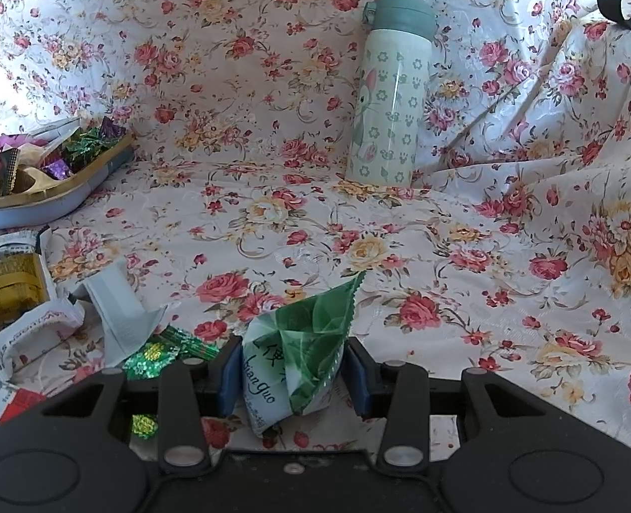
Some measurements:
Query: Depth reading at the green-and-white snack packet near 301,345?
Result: 5 in, roughly.
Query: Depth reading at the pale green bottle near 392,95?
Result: 12 in, roughly.
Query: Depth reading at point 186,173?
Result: 13 in, roughly.
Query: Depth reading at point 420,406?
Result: 3 in, roughly.
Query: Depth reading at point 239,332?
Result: 7 in, roughly.
